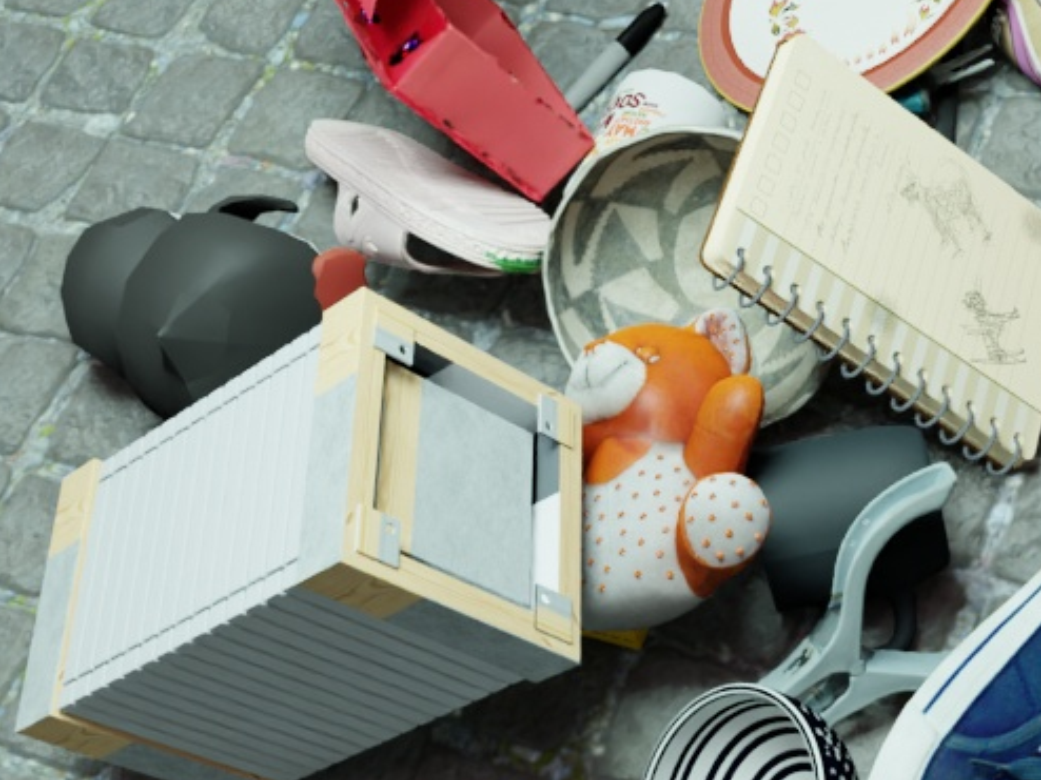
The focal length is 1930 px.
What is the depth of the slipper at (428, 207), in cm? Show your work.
Edge pixels: (304, 150), (540, 263)
Real size parallel to the image plane ≈ 16.0 cm
Size in pixels = √((540 − 304)² + (263 − 150)²) = 262 px
Distance from the camera = focal length × real size / size in pixels = 1930 × 16.0 / 262 = 117.9 cm
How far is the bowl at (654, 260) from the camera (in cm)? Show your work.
Edge pixels: (587, 159), (799, 411)
Real size parallel to the image plane ≈ 18.9 cm
Size in pixels = √((799 − 587)² + (411 − 159)²) = 329 px
Distance from the camera = focal length × real size / size in pixels = 1930 × 18.9 / 329 = 110.9 cm
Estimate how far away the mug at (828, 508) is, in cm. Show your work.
Edge pixels: (886, 424), (886, 646)
Real size parallel to the image plane ≈ 11.6 cm
Size in pixels = 646 − 424 = 222 px
Distance from the camera = focal length × real size / size in pixels = 1930 × 11.6 / 222 = 100.8 cm
